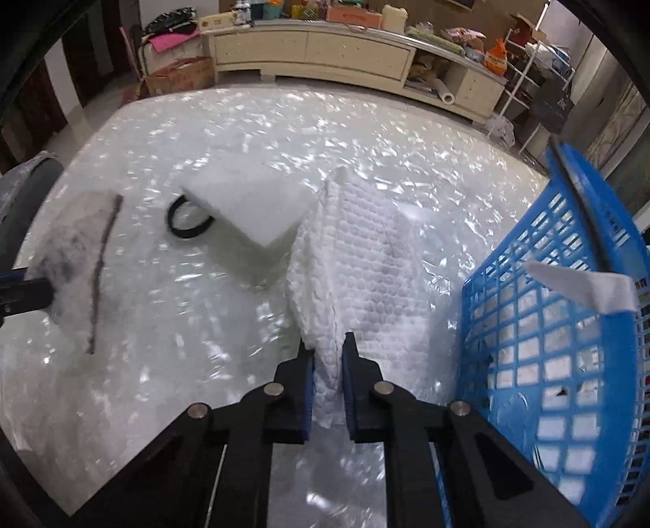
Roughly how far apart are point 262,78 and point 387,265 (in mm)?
1554

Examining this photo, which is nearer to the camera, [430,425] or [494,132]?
[430,425]

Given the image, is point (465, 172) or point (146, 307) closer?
point (146, 307)

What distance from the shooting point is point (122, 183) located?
19.4 cm

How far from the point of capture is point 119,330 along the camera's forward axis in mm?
139

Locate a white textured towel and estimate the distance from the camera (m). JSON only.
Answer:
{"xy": [362, 260], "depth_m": 0.137}

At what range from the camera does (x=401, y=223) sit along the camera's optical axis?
15.4 cm

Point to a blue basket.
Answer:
(569, 325)

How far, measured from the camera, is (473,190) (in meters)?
0.241

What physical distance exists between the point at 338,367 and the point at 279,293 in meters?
0.077

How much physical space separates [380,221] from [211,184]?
0.128 metres

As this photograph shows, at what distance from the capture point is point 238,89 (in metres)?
0.284

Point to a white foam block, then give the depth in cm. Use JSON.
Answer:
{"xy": [252, 207], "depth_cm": 16.5}

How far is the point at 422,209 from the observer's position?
21.6cm

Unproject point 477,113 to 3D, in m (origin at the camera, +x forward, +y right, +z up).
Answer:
(1.089, 0.935, 1.017)

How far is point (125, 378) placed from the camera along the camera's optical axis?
0.414 feet

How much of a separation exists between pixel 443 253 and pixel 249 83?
4.972 ft

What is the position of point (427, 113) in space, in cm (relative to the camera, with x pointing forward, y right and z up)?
(111.8, 57.9, 93.4)

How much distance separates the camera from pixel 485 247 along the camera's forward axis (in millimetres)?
208

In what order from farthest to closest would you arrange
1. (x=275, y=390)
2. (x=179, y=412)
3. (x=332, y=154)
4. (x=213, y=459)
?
(x=332, y=154)
(x=179, y=412)
(x=275, y=390)
(x=213, y=459)

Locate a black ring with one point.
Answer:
(189, 221)
